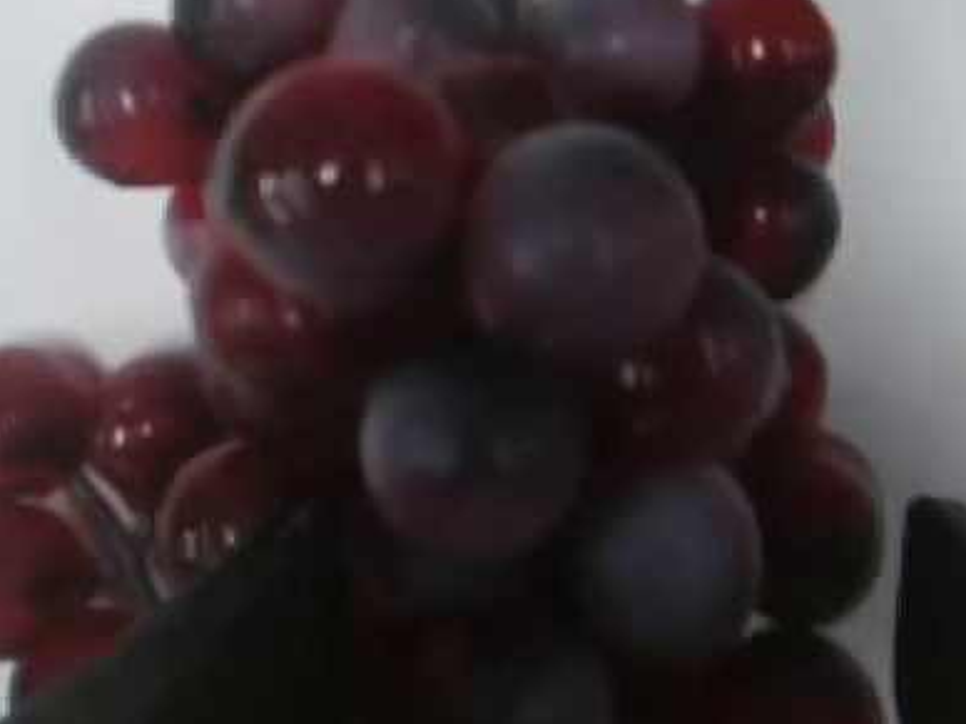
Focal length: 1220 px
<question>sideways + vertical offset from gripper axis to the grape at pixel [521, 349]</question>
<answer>left: 0.8 cm, up: 3.5 cm</answer>
